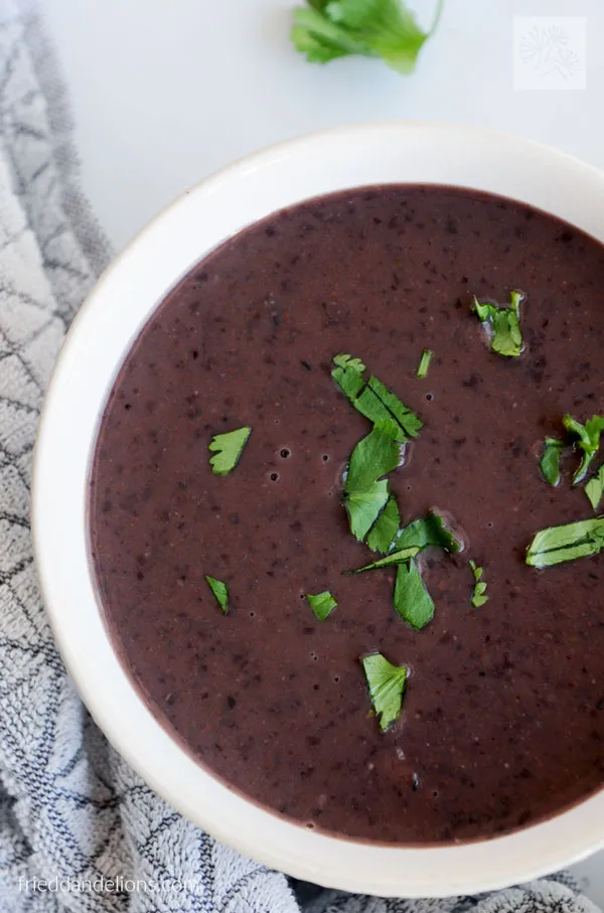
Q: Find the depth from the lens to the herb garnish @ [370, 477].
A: 0.309m, roughly.
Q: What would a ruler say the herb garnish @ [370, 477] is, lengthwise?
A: Roughly 0.025m at its longest.
